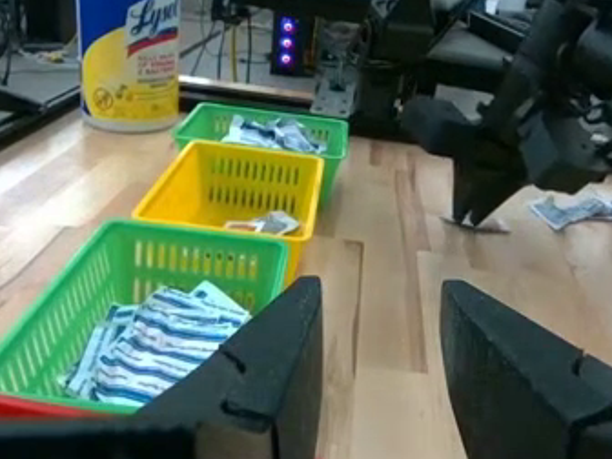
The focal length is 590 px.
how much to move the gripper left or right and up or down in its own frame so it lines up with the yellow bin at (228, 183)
4.1 in to the left; 4.2 in down
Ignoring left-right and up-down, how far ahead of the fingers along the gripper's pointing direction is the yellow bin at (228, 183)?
15.6 in
